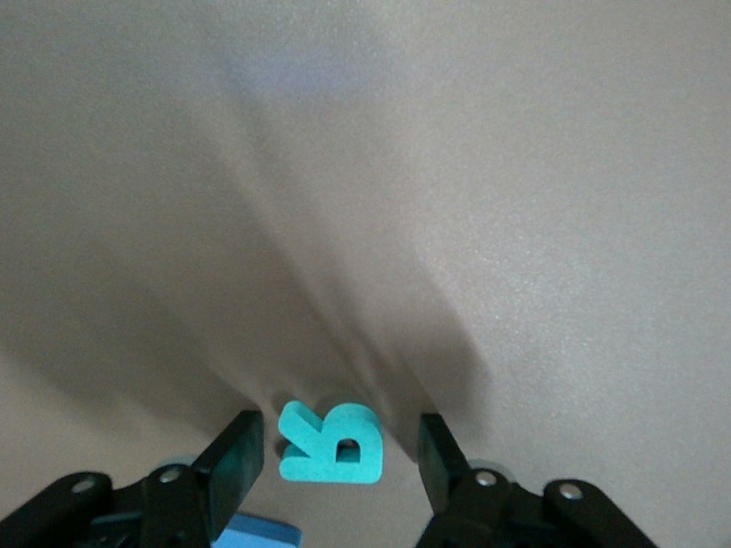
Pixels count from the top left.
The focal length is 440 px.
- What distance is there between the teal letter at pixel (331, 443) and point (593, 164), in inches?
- 4.6 in
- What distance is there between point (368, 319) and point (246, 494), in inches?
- 2.8 in
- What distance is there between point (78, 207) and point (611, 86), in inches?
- 6.3 in
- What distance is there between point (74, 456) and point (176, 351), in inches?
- 2.2 in
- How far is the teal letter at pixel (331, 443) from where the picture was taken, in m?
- 0.144 m
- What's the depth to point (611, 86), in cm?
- 12.3 cm
